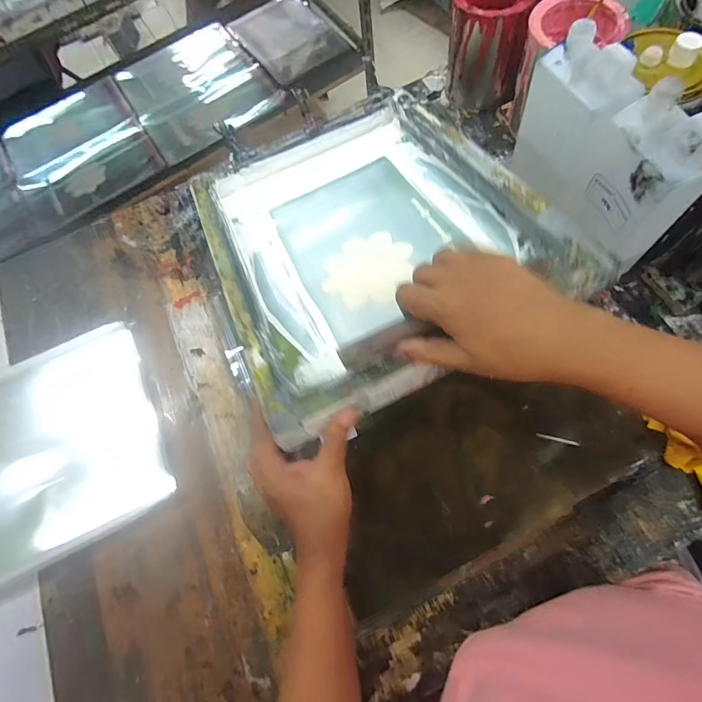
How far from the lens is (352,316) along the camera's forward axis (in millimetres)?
436

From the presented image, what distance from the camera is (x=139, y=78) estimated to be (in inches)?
51.33

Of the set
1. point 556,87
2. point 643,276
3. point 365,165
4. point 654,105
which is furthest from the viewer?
point 365,165

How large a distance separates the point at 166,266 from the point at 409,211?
14.61 inches

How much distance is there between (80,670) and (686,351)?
643mm

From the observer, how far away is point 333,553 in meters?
0.35

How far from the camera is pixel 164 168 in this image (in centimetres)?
112.0

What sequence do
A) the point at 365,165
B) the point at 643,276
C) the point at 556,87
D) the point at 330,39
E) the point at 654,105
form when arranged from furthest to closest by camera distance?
the point at 330,39
the point at 365,165
the point at 643,276
the point at 556,87
the point at 654,105

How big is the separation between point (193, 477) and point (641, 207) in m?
0.56

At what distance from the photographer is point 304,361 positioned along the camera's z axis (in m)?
0.42

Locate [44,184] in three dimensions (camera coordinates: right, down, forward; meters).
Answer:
(-0.894, -0.492, 1.207)

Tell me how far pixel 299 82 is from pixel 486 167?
0.99 metres

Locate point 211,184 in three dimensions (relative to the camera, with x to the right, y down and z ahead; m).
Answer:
(-0.202, -0.245, 0.583)

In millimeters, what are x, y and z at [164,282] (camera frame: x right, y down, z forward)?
(-271, -102, 596)

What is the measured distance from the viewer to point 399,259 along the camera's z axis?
0.46m

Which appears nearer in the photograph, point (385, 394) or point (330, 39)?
point (385, 394)

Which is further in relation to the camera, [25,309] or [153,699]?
[25,309]

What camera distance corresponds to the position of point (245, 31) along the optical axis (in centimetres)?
130.7

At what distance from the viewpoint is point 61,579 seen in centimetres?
47.6

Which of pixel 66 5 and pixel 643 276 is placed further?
pixel 66 5

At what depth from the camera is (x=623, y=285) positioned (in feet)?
1.57

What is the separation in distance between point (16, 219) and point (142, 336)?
0.94 metres

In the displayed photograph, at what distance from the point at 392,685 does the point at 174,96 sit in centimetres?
152.5
